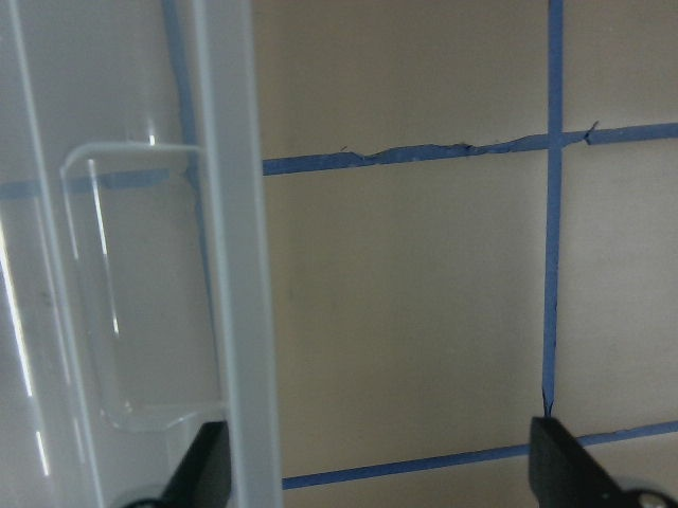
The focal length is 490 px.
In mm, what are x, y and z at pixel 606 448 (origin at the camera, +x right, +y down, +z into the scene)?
(218, 166, 408)

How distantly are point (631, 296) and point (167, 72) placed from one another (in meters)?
0.371

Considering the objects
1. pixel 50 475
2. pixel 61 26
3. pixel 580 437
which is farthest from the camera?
pixel 580 437

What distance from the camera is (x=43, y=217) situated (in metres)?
0.319

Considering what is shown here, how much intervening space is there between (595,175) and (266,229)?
0.239m

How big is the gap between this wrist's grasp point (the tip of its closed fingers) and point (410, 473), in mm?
265

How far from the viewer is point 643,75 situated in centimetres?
33.9

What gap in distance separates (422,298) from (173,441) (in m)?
0.213

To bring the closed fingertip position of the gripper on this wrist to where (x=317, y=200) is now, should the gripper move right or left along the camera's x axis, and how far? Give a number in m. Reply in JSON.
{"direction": "left", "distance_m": 0.030}

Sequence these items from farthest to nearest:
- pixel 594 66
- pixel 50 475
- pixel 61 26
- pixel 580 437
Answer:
pixel 580 437 → pixel 50 475 → pixel 594 66 → pixel 61 26

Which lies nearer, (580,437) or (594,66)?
(594,66)

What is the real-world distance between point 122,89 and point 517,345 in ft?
1.086

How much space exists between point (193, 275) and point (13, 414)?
16.5 cm

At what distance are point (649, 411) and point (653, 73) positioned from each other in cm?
26.8

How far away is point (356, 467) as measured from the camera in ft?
1.268

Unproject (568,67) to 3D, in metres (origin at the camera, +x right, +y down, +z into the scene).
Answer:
(0.152, -0.125, 0.333)

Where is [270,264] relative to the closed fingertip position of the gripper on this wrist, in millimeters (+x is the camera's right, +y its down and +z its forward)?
(-63, -51, 182)

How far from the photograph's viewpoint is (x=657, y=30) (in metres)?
0.333

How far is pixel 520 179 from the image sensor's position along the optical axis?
1.140 ft

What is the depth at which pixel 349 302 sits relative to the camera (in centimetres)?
35.4

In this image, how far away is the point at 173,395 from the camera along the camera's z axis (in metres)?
0.356

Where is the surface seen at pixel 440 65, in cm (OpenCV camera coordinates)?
(6.3, -12.3, 32.4)

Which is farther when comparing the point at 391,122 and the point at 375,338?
the point at 375,338

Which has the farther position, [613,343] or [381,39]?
[613,343]

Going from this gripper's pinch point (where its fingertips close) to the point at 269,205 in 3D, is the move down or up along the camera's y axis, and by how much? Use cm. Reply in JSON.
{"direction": "up", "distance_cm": 9.1}

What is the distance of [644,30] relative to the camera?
0.332 meters

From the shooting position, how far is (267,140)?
0.323m
